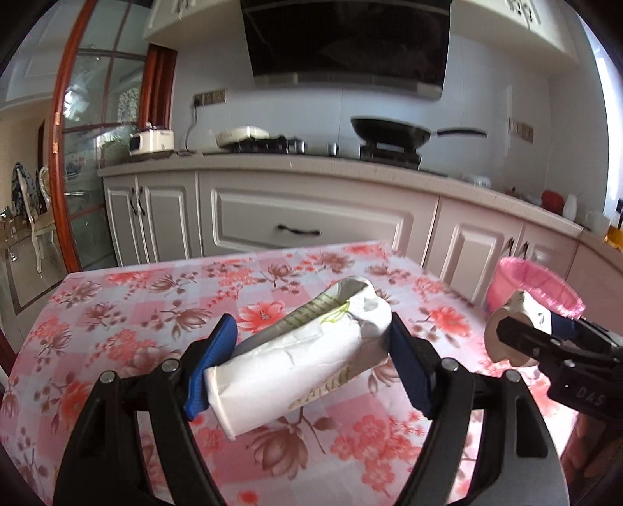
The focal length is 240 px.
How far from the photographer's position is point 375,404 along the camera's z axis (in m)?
0.204

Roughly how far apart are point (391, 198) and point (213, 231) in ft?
1.905

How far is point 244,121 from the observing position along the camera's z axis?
1134 mm

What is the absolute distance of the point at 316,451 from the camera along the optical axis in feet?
0.510

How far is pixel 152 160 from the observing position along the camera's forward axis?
28.35 inches

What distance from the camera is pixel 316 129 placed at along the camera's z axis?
1065 millimetres

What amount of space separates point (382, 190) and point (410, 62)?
2.294 ft

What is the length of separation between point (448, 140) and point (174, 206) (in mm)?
1230

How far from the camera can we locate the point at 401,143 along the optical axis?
0.703m

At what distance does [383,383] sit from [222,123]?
1.426m

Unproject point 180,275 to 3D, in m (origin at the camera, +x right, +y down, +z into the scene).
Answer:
(-0.238, 0.036, 0.393)

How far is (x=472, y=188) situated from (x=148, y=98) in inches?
71.02

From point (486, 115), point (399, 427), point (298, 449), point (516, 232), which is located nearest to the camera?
point (298, 449)

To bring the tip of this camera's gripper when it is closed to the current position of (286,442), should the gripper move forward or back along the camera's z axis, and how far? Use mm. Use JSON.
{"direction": "forward", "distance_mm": 31}

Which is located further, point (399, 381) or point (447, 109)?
point (447, 109)

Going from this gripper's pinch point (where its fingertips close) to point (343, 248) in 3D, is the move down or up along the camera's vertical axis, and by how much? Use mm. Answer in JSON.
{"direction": "up", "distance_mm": 54}

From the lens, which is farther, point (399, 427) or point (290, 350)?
point (399, 427)

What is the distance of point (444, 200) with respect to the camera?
1.766ft

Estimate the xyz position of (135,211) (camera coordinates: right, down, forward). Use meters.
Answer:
(-0.788, -0.201, 0.857)

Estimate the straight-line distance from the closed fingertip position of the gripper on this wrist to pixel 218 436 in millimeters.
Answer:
152

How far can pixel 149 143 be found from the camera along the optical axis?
0.969 metres

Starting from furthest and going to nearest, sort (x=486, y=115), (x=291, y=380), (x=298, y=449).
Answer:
(x=486, y=115) → (x=298, y=449) → (x=291, y=380)

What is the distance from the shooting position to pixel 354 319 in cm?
9.7

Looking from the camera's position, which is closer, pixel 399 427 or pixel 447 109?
pixel 399 427

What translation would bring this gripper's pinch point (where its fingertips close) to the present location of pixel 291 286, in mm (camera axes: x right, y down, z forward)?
(-32, 15, 268)

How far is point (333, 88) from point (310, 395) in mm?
1238

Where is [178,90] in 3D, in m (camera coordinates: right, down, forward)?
(-0.887, -1.111, 1.140)
